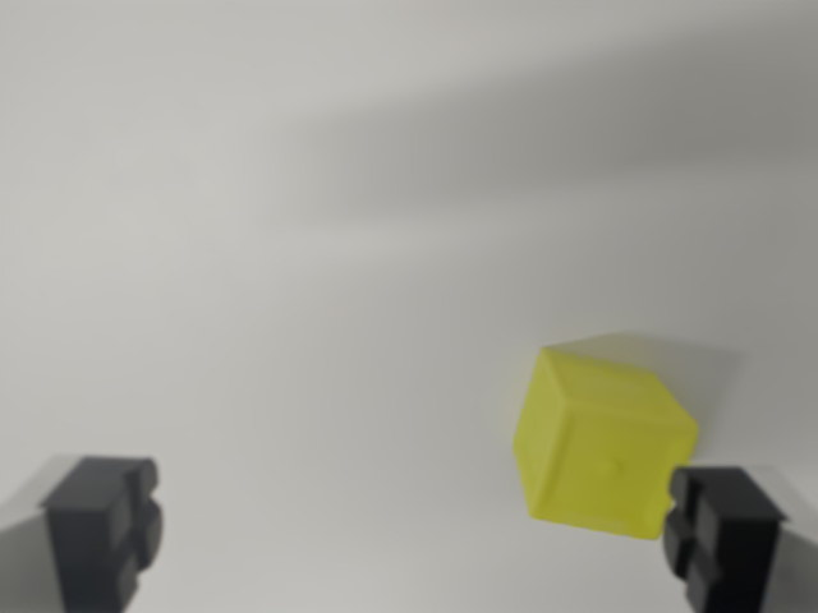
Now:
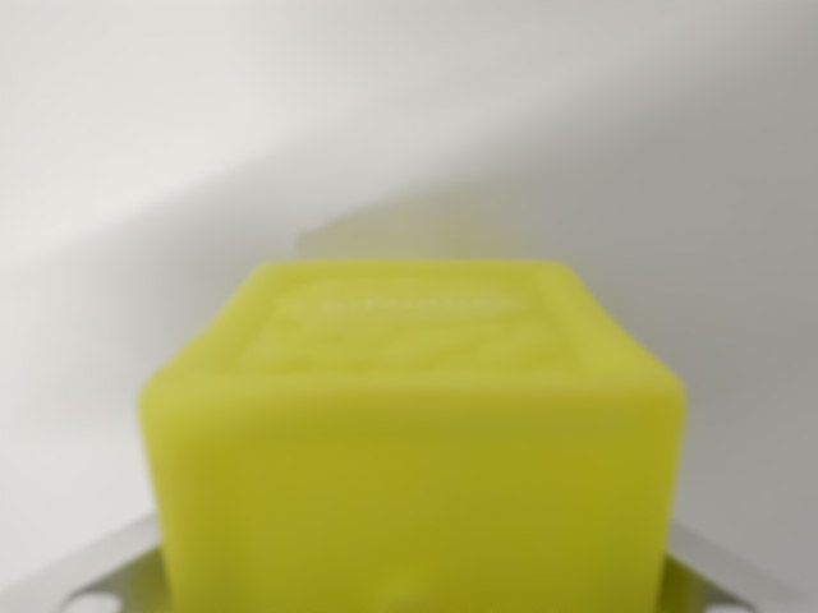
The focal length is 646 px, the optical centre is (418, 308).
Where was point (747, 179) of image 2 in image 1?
[740, 361]
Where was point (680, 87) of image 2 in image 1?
[722, 321]
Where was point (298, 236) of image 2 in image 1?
[550, 344]
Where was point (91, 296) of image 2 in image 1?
[453, 350]
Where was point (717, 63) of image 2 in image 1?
[739, 315]
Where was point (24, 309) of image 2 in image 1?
[422, 349]
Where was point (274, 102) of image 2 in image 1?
[559, 292]
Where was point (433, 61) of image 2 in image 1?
[628, 291]
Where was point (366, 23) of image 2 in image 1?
[606, 272]
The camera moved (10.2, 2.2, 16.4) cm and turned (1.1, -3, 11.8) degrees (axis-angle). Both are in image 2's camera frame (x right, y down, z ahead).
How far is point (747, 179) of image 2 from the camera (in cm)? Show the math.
Same point in image 1: (740, 361)
Lens distortion: small
With the camera's turn undone = (740, 361) rotated by (-1.1, 3, -11.8) degrees = (789, 303)
Shift in y = 303 - 179 = 124 px
Pixels from centre = 303 - 308 = -5 px
Depth = (focal length * move down - pixels from centre * move ahead) / shift = (646 * 2.2 - (-5) * 16.4) / 124 = (1421.2 - (-82)) / 124 = 1503.2 / 124 = 12.1 cm
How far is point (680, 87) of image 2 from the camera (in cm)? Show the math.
Same point in image 1: (722, 321)
Lens distortion: small
With the camera's turn undone = (722, 321) rotated by (-1.1, 3, -11.8) degrees = (761, 266)
Shift in y = 266 - 87 = 179 px
Pixels from centre = 266 - 308 = -42 px
Depth = (focal length * move down - pixels from centre * move ahead) / shift = (646 * 2.2 - (-42) * 16.4) / 179 = (1421.2 - (-688.8)) / 179 = 2110 / 179 = 11.8 cm
